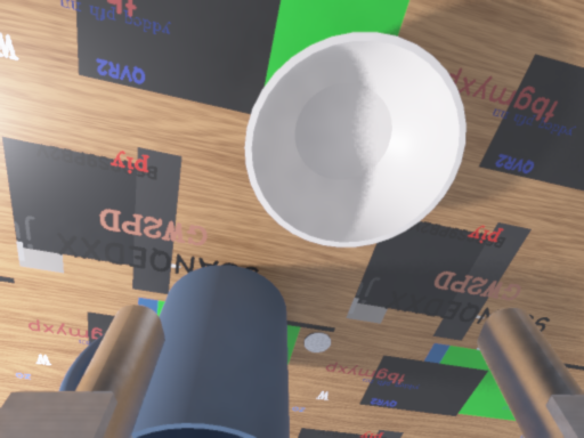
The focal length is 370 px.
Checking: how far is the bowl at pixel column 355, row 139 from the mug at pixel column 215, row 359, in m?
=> around 0.134 meters
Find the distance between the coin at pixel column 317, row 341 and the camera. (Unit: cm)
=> around 27.6 centimeters
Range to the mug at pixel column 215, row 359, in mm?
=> around 175 millimeters
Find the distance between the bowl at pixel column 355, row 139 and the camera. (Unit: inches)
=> around 7.9 inches
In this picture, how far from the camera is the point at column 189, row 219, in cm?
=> around 22.5 centimeters
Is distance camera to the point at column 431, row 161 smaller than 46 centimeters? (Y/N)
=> Y
